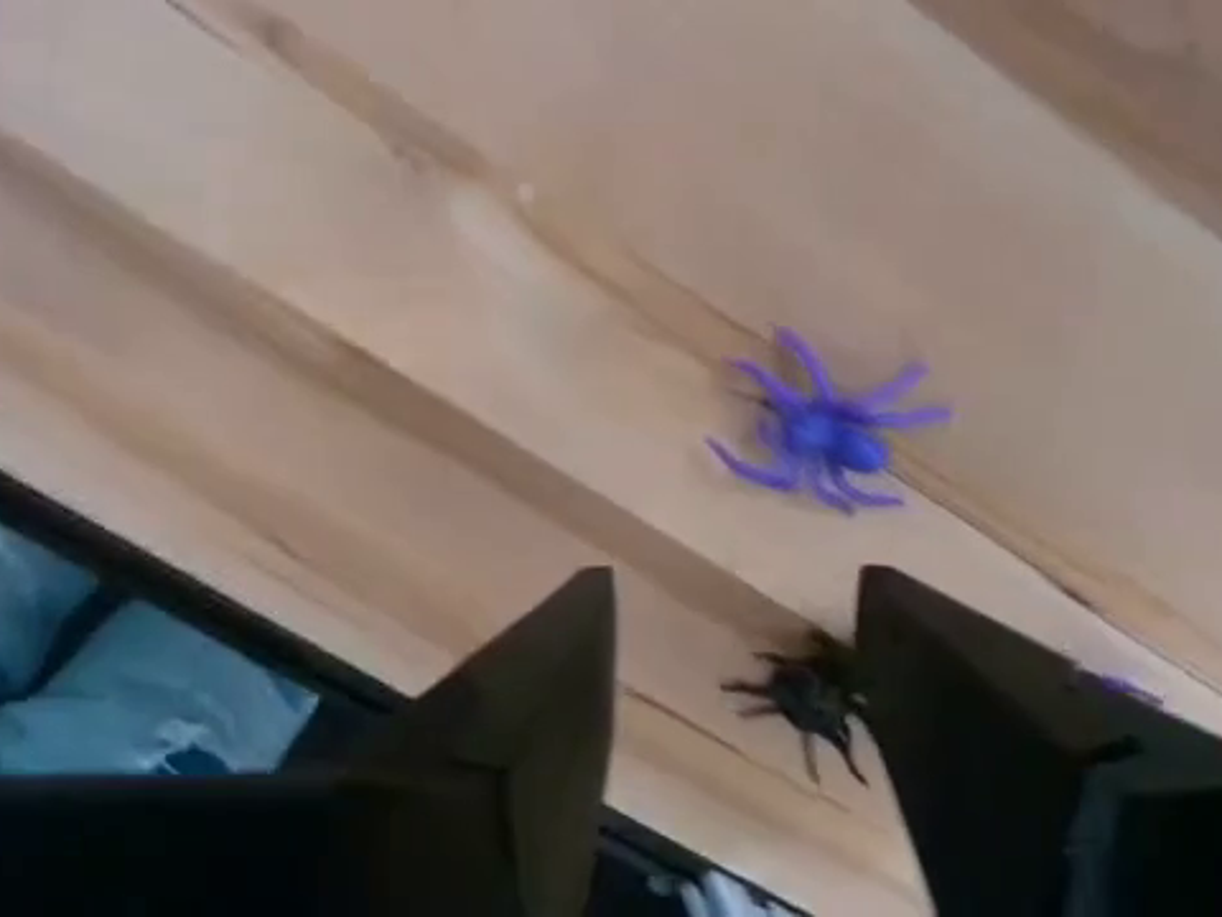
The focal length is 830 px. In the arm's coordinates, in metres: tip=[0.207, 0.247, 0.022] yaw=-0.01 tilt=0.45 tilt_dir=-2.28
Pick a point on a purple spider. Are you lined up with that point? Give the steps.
Purple spider: at (828, 436)
Spot straight below the gripper: (791, 469)
Offset right in the picture ~ 0.005 m
Offset up in the picture ~ 0.007 m
Picture right, in the arm's axes = (cos(yaw), sin(yaw)) = (cos(-0.01), sin(-0.01)) = (1.000, -0.010)
Picture up, in the arm's axes = (-sin(yaw), cos(yaw)) = (0.010, 1.000)
Move = offset right * picture right + offset up * picture up = 0.005 * (1.000, -0.010) + 0.007 * (0.010, 1.000) = (0.005, 0.007) m
New position = tip + move = (0.207, 0.247) + (0.005, 0.007) = (0.212, 0.254) m
Distance to move = sqrt(0.005**2 + 0.007**2) = 0.009 m
Lined up (within 0.02 m)? 0.009 < 0.02, so yes
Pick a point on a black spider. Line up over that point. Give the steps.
Black spider: at (803, 699)
Spot straight below the gripper: (791, 469)
Offset right in the picture ~ 0.009 m
Offset up in the picture ~ -0.057 m
Picture right, in the arm's axes = (cos(yaw), sin(yaw)) = (cos(-0.01), sin(-0.01)) = (1.000, -0.010)
Picture up, in the arm's axes = (-sin(yaw), cos(yaw)) = (0.010, 1.000)
Move = offset right * picture right + offset up * picture up = 0.009 * (1.000, -0.010) + (-0.057) * (0.010, 1.000) = (0.008, -0.057) m
New position = tip + move = (0.207, 0.247) + (0.008, -0.057) = (0.215, 0.190) m
Distance to move = sqrt(0.008**2 + (-0.057)**2) = 0.058 m
Already lined up (within 0.02 m)? 0.058 >= 0.02, so no
